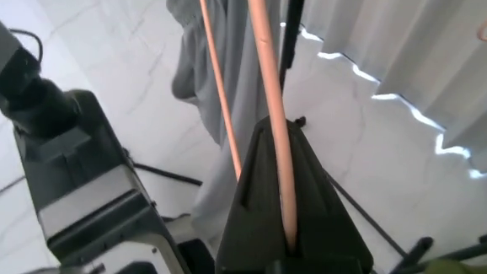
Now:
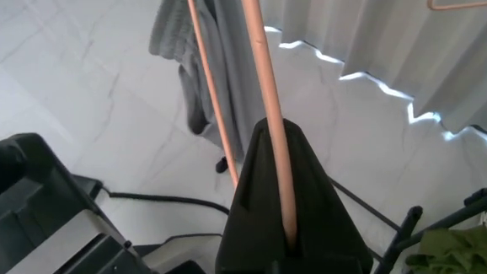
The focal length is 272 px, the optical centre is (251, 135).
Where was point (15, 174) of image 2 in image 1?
[70, 122]
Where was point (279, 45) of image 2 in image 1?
[318, 54]
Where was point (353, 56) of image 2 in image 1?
[390, 76]
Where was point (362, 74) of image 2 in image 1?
[396, 96]
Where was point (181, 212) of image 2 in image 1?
[196, 194]
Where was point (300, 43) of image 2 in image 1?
[339, 55]
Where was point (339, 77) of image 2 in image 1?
[372, 96]
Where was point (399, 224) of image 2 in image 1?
[407, 251]
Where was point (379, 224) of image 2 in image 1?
[386, 247]
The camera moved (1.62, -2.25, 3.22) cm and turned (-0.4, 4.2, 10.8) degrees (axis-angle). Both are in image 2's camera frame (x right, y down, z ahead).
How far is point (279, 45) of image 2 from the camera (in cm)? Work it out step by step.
Same point in image 1: (318, 54)
Lens distortion: small
With the camera's turn undone = (318, 54) rotated by (0.4, -4.2, -10.8) degrees = (281, 44)
Disparity in x = 281 - 279 = 2 px, too small to triangulate
Estimated depth ≈ 164.8 cm
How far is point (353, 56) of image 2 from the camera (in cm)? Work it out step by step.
Same point in image 1: (390, 76)
Lens distortion: small
With the camera's turn undone = (390, 76) rotated by (0.4, -4.2, -10.8) degrees = (353, 54)
Disparity in y = 54 - 56 = -2 px, too small to triangulate
Estimated depth ≈ 138.6 cm
